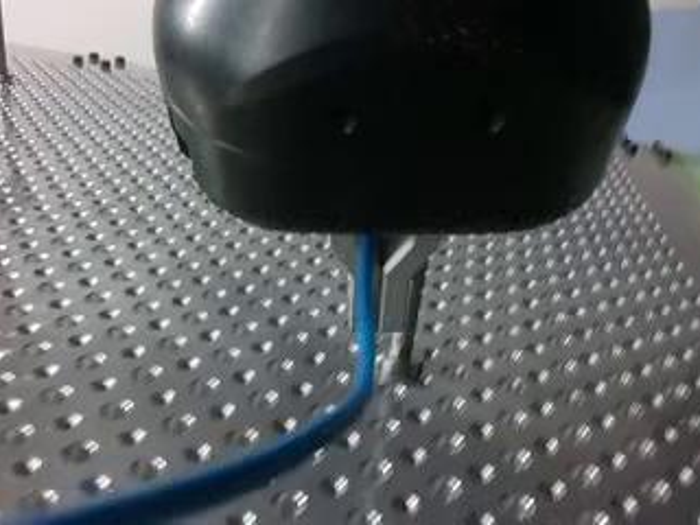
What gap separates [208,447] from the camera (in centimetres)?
19.0

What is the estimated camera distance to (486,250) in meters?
0.349

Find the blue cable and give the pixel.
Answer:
(364, 329)

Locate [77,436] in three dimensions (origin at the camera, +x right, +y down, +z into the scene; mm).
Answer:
(-78, 50, 187)

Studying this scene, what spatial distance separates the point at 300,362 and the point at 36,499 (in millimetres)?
97

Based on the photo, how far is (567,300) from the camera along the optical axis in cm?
30.6

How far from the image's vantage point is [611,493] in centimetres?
19.3

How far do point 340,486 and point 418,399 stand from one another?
5.1 cm

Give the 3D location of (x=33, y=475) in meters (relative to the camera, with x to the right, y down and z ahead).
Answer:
(-0.083, 0.056, 0.172)

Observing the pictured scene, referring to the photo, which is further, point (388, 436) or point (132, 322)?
point (132, 322)

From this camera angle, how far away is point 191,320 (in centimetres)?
25.5

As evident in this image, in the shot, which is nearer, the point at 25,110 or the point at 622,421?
the point at 622,421

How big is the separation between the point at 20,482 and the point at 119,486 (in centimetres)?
2.5

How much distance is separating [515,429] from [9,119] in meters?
0.412

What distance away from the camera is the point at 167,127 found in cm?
48.8

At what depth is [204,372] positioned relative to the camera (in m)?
0.222

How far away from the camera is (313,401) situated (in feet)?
0.706

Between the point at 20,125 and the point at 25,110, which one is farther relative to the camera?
the point at 25,110
